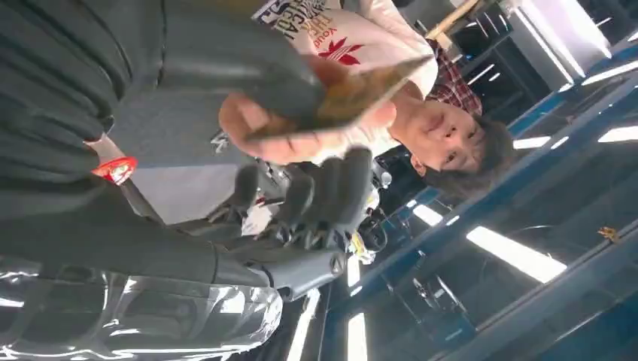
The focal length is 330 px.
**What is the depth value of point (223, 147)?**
Approximately 376.4 centimetres.

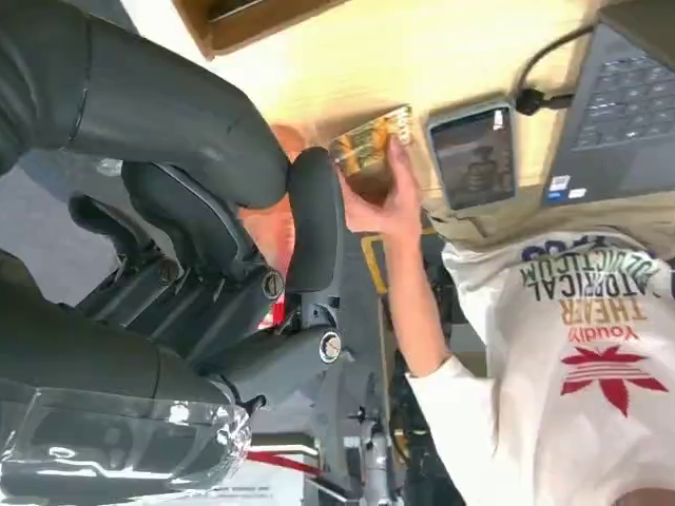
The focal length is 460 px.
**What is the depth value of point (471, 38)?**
Approximately 37.5 centimetres.

